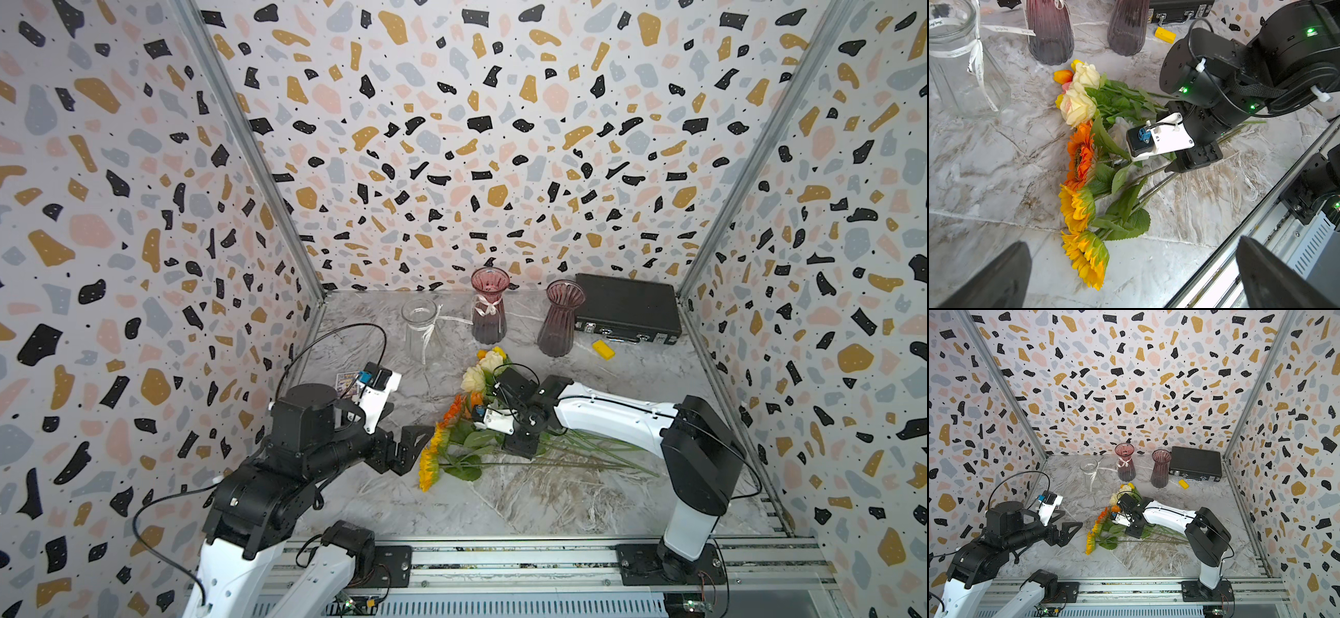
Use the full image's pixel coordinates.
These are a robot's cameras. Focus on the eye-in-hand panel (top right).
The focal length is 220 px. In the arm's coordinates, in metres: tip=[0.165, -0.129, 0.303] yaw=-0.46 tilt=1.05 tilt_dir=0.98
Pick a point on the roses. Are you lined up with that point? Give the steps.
Roses: pixel (1078, 105)
Where the gripper would land if it went straight down: (1095, 268)
Offset right in the picture: about -0.050 m
Offset up in the picture: about 0.227 m
Picture right, in the arm's axes = (cos(yaw), sin(yaw)) = (cos(-0.46), sin(-0.46)) = (0.896, -0.444)
Picture up, in the arm's axes = (-sin(yaw), cos(yaw)) = (0.444, 0.896)
Move = offset right * picture right + offset up * picture up = -0.050 * (0.896, -0.444) + 0.227 * (0.444, 0.896) = (0.056, 0.226) m
Goal = tip + move = (0.165, -0.129) + (0.056, 0.226) = (0.221, 0.097) m
Distance to move = sqrt(0.056^2 + 0.226^2) = 0.233 m
Lined up (within 0.02 m)? 0.233 >= 0.02, so no
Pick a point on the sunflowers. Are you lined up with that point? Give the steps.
Sunflowers: pixel (1080, 158)
Where the gripper would land if it went straight down: (1095, 268)
Offset right in the picture: about -0.036 m
Offset up in the picture: about 0.138 m
Picture right, in the arm's axes = (cos(yaw), sin(yaw)) = (cos(-0.46), sin(-0.46)) = (0.896, -0.444)
Picture up, in the arm's axes = (-sin(yaw), cos(yaw)) = (0.444, 0.896)
Move = offset right * picture right + offset up * picture up = -0.036 * (0.896, -0.444) + 0.138 * (0.444, 0.896) = (0.029, 0.140) m
Goal = tip + move = (0.165, -0.129) + (0.029, 0.140) = (0.194, 0.011) m
Distance to move = sqrt(0.029^2 + 0.140^2) = 0.143 m
Lined up (within 0.02 m)? 0.143 >= 0.02, so no
